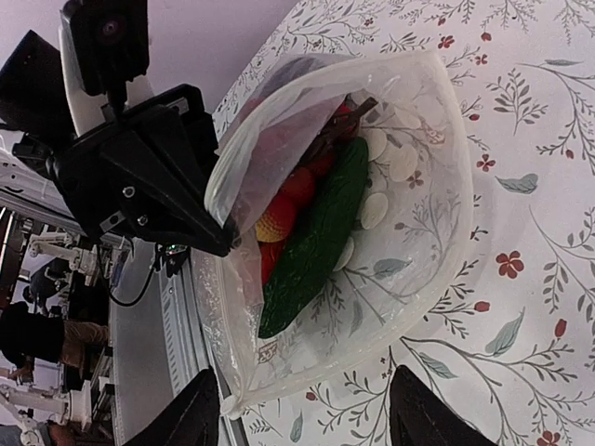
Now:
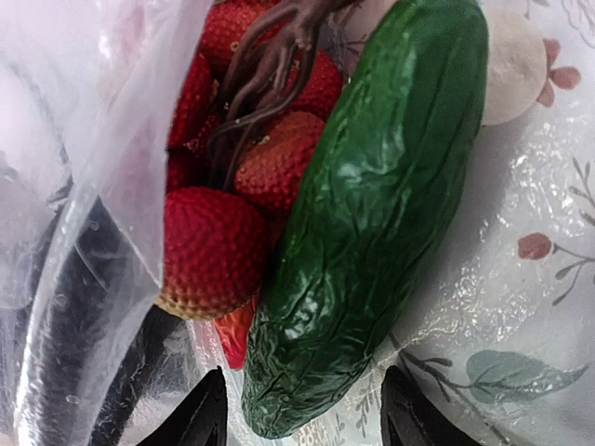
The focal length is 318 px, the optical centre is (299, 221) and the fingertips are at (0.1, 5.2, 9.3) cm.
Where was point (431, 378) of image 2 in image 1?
[358, 276]
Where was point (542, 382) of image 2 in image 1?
[400, 266]
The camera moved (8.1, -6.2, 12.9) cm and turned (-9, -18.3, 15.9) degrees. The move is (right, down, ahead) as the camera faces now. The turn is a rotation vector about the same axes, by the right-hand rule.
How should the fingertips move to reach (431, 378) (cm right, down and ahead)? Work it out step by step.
Match in image 1: (358, 276)
Lens distortion: too large to triangulate
Estimated depth ~ 7.8 cm
Right of the camera ~ 3.8 cm
Down from the camera ~ 4.5 cm
From the fingertips = (right, down, depth) - fingertips = (3.8, 4.5, 7.8) - (0.1, 5.2, 9.3) = (3.7, -0.7, -1.5) cm
Between the fingers? maybe
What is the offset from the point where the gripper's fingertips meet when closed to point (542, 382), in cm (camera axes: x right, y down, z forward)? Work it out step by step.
Match in image 1: (400, 266)
Lens distortion: too large to triangulate
Estimated depth ~ 4.7 cm
Right of the camera ~ 5.2 cm
Down from the camera ~ 3.4 cm
From the fingertips = (right, down, depth) - fingertips = (5.2, 3.4, 4.7) - (0.1, 5.2, 9.3) = (5.1, -1.8, -4.6) cm
Between the fingers? no
